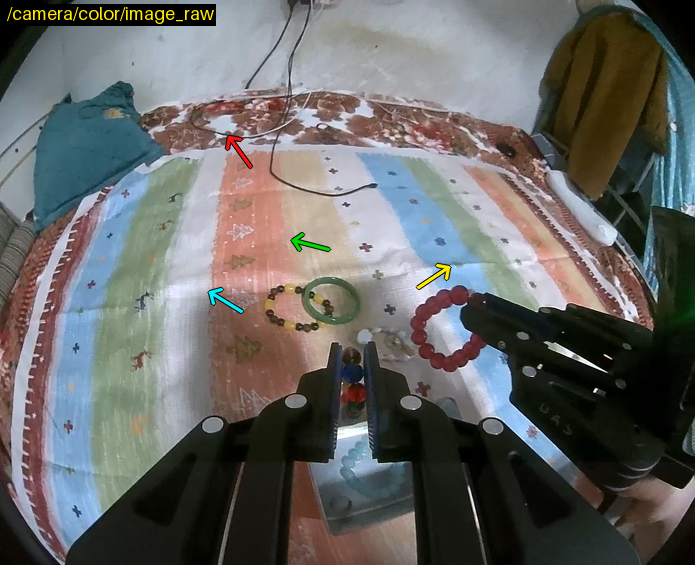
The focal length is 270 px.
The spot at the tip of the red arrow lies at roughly 57.4 cm from the camera.
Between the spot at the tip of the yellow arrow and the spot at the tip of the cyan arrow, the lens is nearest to the spot at the tip of the cyan arrow.
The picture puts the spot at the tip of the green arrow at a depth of 39.5 cm.
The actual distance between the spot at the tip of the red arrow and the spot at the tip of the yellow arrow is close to 62.8 cm.
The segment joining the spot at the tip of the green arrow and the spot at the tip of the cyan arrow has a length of 14.9 cm.
